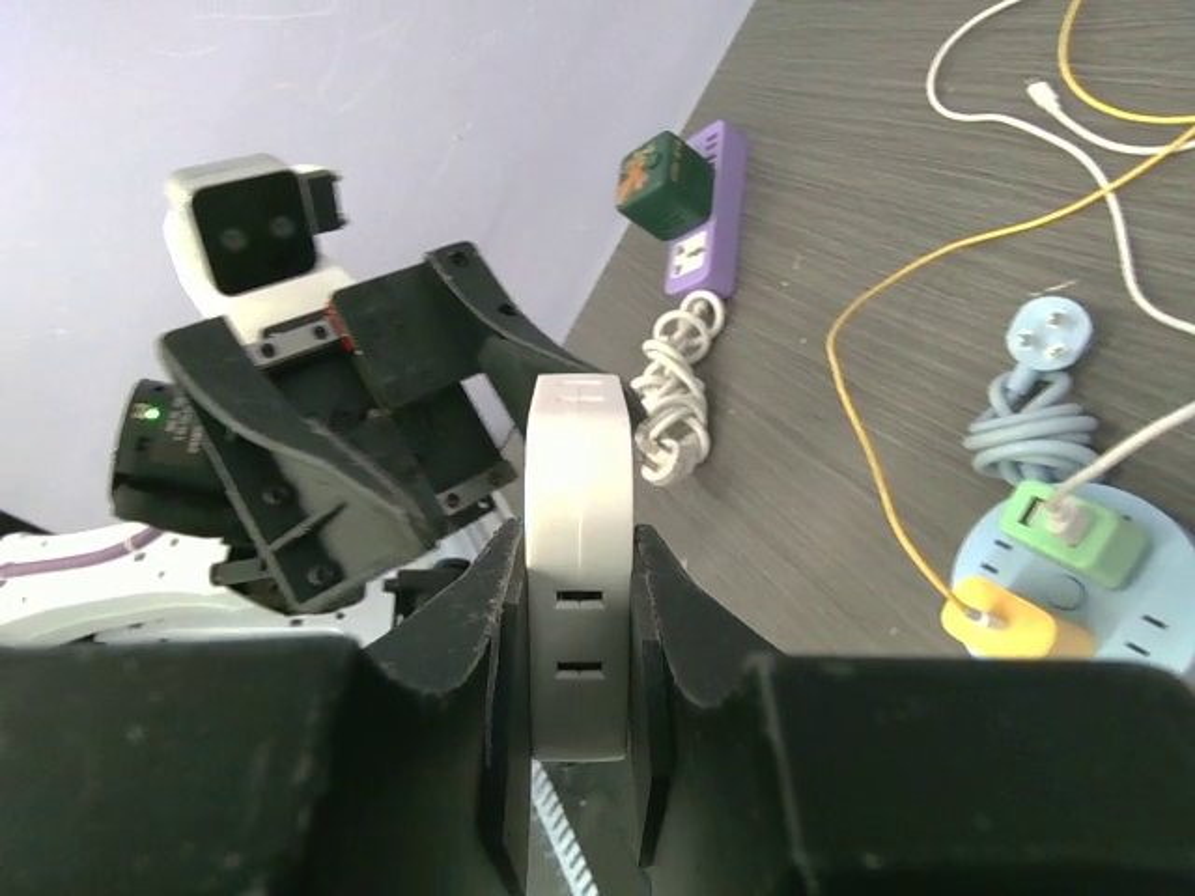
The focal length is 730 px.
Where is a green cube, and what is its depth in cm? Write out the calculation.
Pixel: (654, 183)
Opposite edges: (626, 155), (705, 221)
Span in pixels = √((705 - 626)² + (221 - 155)²) = 103 px
Actual span ≈ 8.3 cm
Depth = focal length × actual span / span in pixels = 730 × 8.3 / 103 = 58.8 cm
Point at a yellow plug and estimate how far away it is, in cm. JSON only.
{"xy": [999, 618], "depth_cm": 29.0}
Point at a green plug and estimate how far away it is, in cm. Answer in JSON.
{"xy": [1068, 532], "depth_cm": 27.1}
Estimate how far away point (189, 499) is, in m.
0.305
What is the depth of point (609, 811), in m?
0.516
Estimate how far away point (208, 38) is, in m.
0.582
